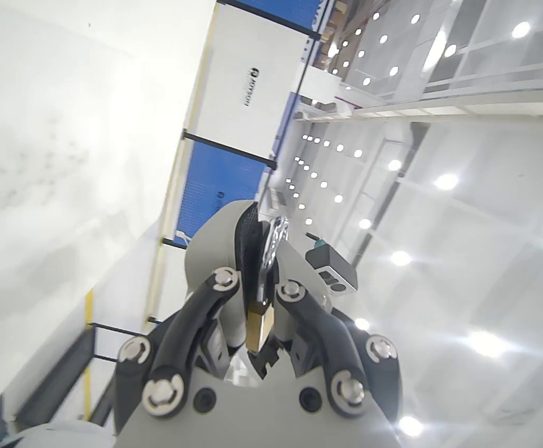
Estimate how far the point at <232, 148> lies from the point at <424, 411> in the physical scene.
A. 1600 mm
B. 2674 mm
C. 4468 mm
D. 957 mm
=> C
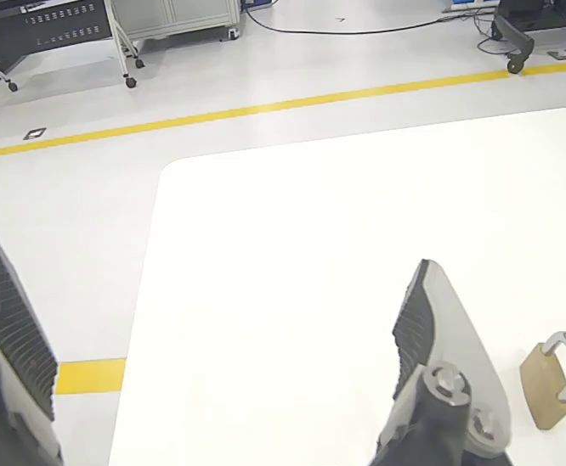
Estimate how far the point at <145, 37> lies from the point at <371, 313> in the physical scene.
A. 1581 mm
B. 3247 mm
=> B
